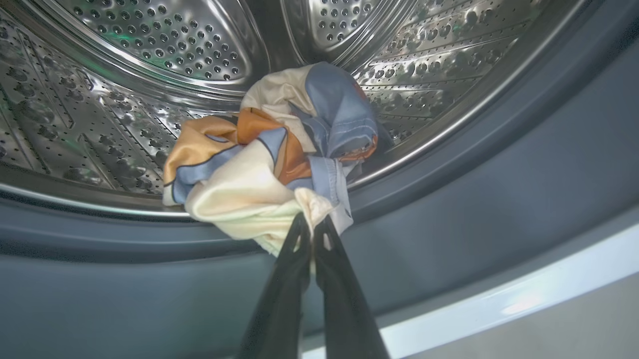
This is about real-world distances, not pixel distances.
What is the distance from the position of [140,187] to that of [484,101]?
0.311m

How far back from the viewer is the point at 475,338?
17.1 centimetres

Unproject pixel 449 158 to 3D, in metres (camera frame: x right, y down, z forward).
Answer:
(0.078, -0.008, 0.145)

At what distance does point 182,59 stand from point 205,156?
11.39 inches

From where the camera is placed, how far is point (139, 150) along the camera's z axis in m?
0.281

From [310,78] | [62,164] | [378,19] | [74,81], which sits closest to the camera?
[310,78]

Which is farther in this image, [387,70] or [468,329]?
[387,70]

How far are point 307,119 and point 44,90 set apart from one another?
0.955 feet

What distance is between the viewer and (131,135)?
11.28 inches

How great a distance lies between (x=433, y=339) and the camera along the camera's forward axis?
6.88 inches

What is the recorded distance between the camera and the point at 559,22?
110 mm

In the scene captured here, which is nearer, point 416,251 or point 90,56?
point 416,251

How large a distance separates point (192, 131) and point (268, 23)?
0.788ft

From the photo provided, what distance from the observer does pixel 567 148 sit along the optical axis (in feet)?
0.345

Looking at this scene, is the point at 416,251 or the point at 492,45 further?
the point at 492,45

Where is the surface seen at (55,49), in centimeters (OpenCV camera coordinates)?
(-30.2, -14.2, 26.6)

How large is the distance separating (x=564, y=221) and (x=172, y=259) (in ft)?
0.615

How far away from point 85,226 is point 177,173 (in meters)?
0.049

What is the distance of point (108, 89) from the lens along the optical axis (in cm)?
29.9

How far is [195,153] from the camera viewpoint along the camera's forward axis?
0.136 m

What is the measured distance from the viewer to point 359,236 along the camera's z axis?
14.3 cm

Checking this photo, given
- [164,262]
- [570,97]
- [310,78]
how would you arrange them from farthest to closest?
[310,78] → [164,262] → [570,97]

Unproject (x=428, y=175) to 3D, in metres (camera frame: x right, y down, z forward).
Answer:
(0.067, 0.002, 0.148)
